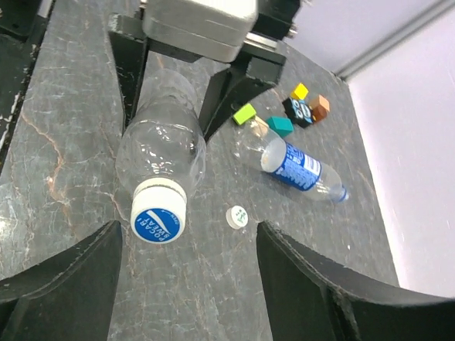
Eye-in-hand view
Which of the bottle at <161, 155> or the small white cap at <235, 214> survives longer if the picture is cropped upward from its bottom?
the bottle
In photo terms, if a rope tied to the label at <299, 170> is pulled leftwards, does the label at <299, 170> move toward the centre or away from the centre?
toward the centre
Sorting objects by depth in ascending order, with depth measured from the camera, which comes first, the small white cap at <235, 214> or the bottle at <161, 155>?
the bottle
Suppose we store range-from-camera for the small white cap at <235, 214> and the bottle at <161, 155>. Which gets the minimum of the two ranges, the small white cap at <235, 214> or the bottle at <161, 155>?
the bottle
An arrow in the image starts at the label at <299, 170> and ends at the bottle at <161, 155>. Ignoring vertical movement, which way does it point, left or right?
left
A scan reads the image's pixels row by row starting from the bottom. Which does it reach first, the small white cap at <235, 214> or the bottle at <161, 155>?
the small white cap
